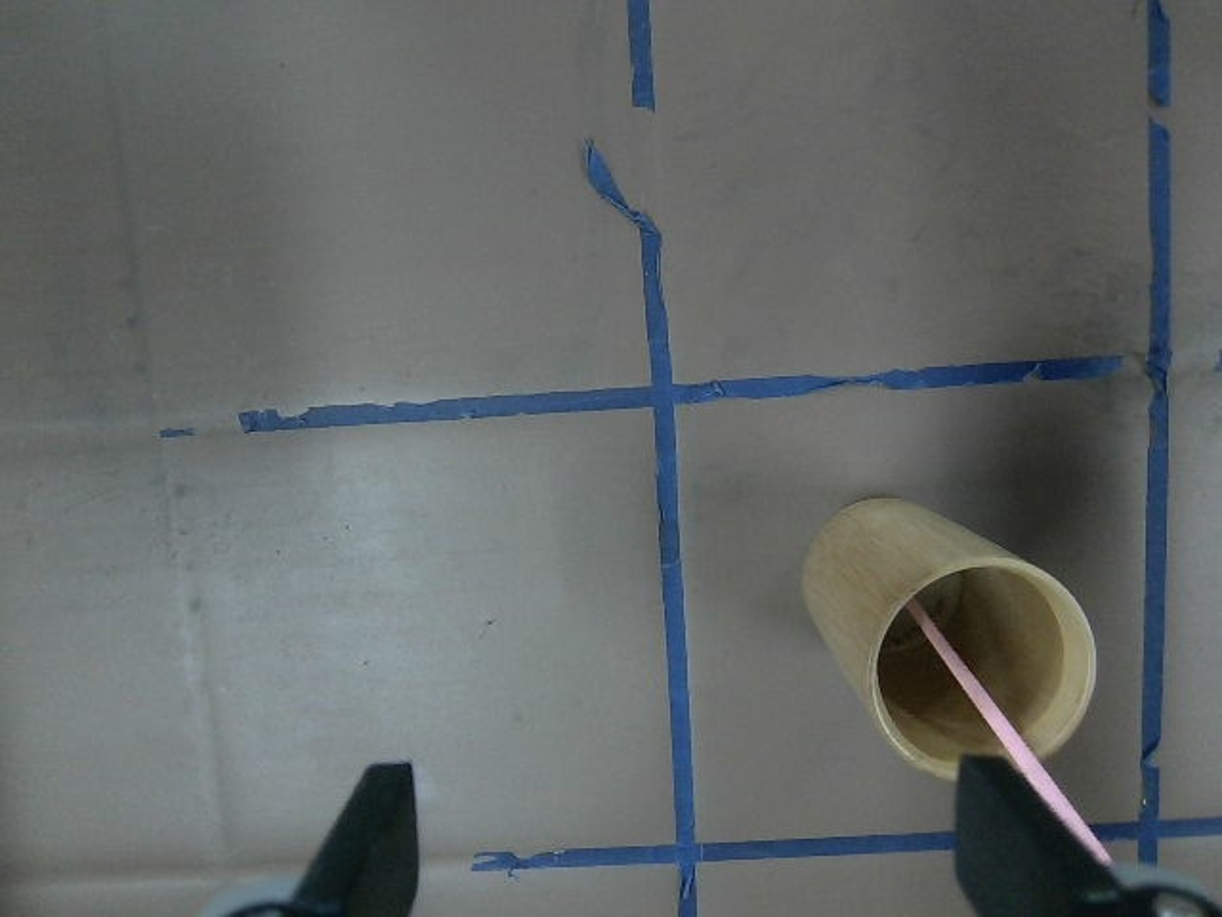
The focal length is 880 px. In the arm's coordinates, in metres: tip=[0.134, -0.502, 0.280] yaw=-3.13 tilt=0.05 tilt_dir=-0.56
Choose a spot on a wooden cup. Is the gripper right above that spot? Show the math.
Wooden cup: at (1016, 625)
Spot straight below the gripper: (663, 538)
Gap right in the image ≈ 0.144 m
Gap up in the image ≈ -0.028 m
Image right, in the arm's axes = (cos(yaw), sin(yaw)) = (cos(-3.13), sin(-3.13)) = (-1.000, -0.012)
Image up, in the arm's axes = (-sin(yaw), cos(yaw)) = (0.012, -1.000)
Move = gap right × image right + gap up × image up = 0.144 × (-1.000, -0.012) + (-0.028) × (0.012, -1.000) = (-0.144, 0.026) m
Goal = tip + move = (0.134, -0.502) + (-0.144, 0.026) = (-0.010, -0.476) m
Length of the move = √((-0.144)² + 0.026²) = 0.146 m
Lined up (within 0.02 m)? 0.146 ≥ 0.02, so no
